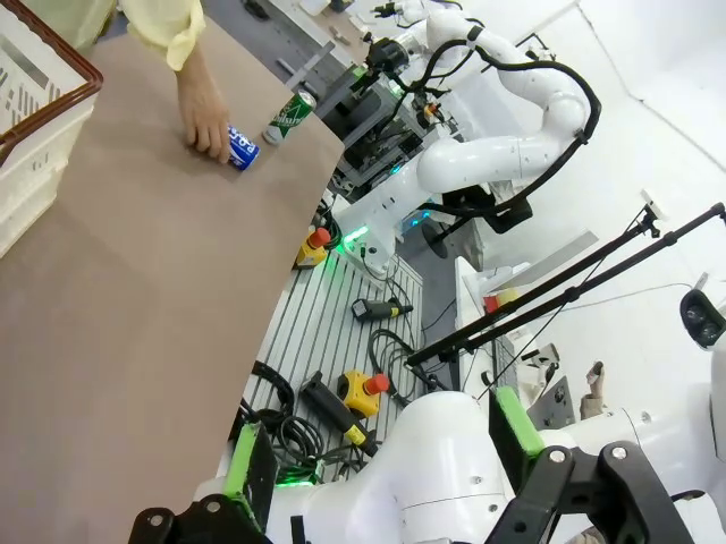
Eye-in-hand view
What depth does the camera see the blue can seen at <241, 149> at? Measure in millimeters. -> 751 mm
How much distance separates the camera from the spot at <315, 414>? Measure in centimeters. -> 74.2 cm
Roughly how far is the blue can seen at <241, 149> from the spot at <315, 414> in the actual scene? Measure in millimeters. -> 528 mm
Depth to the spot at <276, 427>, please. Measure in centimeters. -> 64.8 cm
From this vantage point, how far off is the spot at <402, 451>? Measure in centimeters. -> 39.3 cm
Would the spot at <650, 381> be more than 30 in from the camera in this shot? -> yes
